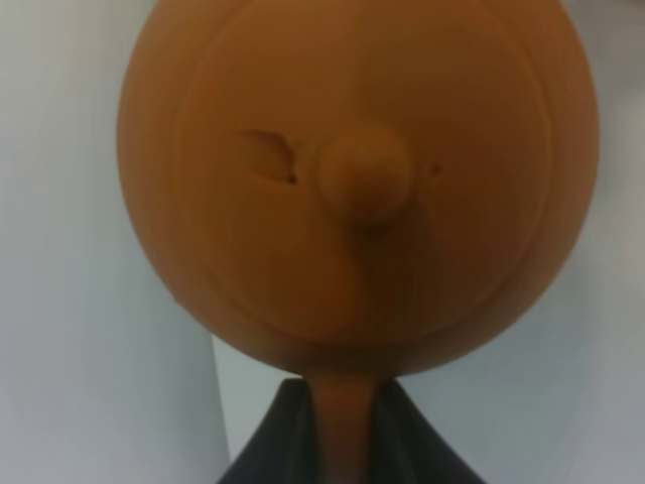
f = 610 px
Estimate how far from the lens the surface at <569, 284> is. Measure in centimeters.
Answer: Roughly 15.2 centimeters
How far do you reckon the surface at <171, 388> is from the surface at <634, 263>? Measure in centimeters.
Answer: Roughly 20.3 centimeters
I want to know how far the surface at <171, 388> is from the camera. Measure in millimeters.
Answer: Roughly 276 millimeters
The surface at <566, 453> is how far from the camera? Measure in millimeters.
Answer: Roughly 166 millimeters
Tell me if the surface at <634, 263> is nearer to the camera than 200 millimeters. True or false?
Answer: True
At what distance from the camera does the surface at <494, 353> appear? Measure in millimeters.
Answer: Roughly 172 millimeters
